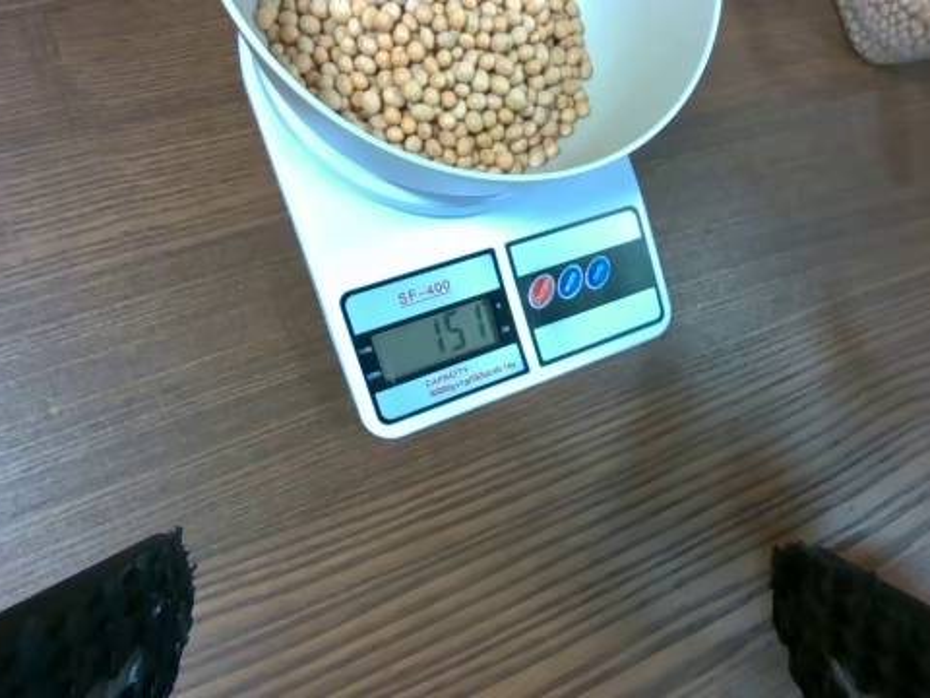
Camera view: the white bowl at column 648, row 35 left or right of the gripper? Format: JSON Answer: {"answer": "right"}
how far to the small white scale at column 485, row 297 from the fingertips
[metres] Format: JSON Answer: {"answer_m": 0.178}
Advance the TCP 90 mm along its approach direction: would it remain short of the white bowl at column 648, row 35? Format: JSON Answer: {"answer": true}
